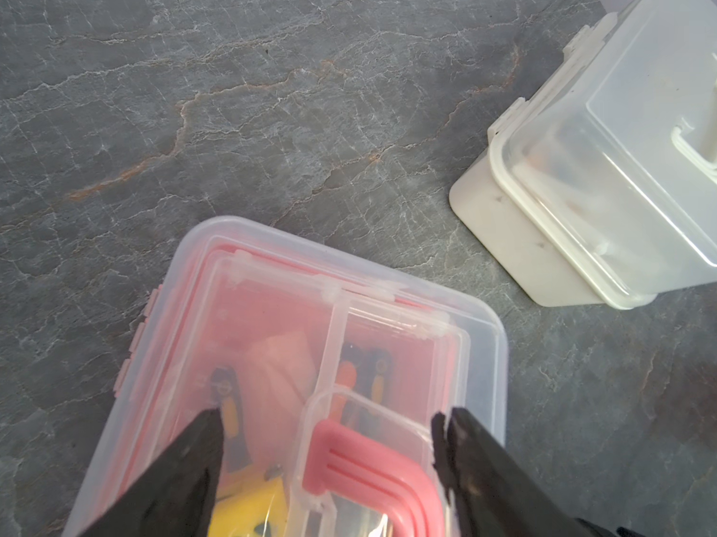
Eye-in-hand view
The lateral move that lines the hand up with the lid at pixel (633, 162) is 18.0 centimetres right.
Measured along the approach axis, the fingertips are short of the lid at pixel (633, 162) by 12.6 centimetres.
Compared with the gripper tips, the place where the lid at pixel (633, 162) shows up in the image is higher.
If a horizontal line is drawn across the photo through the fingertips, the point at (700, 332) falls above it.
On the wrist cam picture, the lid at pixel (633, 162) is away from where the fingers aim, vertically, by 4.4 centimetres up.
